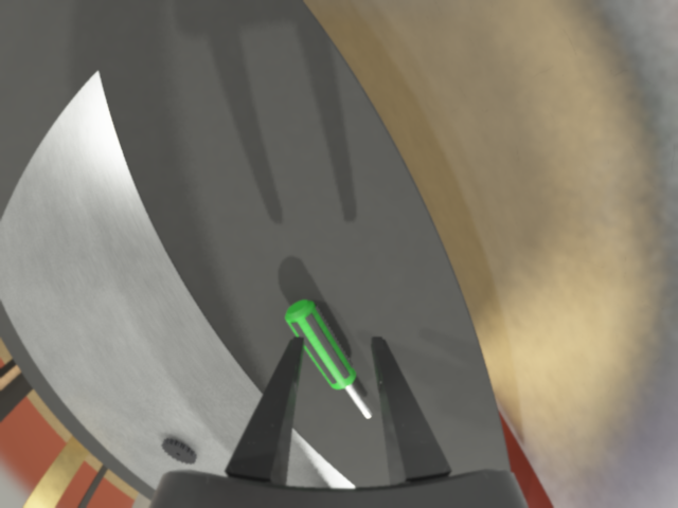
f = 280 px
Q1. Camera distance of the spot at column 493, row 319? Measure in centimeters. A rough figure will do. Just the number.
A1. 62

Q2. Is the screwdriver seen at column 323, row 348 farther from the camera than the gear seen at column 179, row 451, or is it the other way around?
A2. gear

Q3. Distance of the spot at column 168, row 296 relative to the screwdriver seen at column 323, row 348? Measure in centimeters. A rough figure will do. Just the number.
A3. 13

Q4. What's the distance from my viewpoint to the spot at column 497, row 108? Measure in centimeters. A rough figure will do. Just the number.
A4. 23

